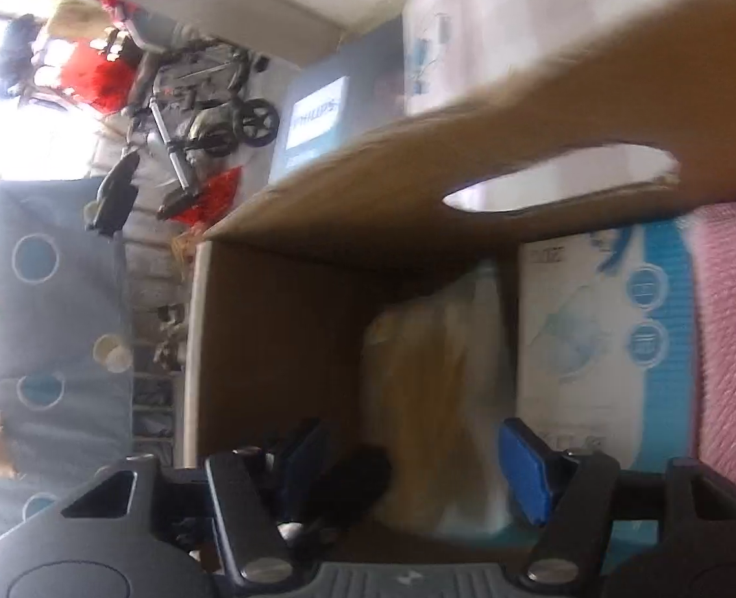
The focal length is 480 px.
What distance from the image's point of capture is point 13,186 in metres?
1.823

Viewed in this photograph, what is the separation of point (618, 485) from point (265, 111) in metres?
1.772

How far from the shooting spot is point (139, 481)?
7.7 cm

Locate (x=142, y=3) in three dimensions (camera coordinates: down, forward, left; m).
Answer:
(-0.853, 1.109, 0.668)

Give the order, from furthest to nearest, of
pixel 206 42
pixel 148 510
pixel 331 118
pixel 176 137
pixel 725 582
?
1. pixel 176 137
2. pixel 206 42
3. pixel 331 118
4. pixel 148 510
5. pixel 725 582

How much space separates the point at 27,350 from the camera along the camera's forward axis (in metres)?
1.838

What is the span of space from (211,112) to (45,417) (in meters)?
1.546

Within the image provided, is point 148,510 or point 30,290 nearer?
point 148,510

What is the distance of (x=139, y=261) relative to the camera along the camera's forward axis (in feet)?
7.292

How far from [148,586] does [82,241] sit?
2.415m

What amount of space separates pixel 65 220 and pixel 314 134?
1.956 m

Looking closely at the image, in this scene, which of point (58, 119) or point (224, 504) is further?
point (58, 119)

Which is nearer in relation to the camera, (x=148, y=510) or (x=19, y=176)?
(x=148, y=510)

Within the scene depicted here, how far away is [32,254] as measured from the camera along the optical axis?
1879 mm

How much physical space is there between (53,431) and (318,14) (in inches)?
80.85

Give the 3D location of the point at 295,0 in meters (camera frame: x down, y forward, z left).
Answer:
(-0.944, 1.325, 0.247)

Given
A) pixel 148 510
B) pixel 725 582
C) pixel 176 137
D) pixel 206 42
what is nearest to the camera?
pixel 725 582

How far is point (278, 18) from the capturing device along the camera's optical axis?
1.336 metres

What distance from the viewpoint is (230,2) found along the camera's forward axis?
4.074ft

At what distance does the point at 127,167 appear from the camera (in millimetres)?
1793

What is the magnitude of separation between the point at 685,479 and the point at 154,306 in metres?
2.455

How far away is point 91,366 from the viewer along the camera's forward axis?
202.0 centimetres

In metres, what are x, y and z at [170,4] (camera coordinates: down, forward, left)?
(-0.856, 1.145, 0.590)
